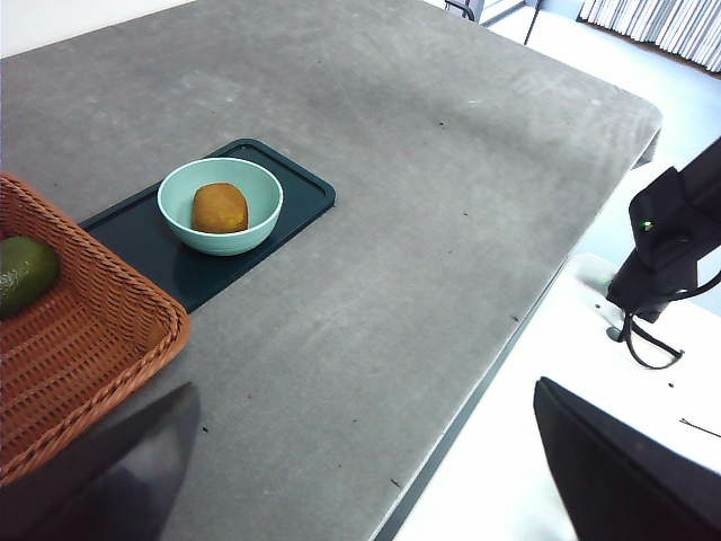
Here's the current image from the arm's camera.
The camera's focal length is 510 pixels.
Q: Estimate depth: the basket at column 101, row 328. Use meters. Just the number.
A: 0.451
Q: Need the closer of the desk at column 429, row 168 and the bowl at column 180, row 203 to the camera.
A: bowl
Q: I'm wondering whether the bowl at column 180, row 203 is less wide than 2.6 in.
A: no
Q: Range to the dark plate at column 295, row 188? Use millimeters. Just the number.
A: 625
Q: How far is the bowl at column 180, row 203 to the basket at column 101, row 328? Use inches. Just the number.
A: 6.0
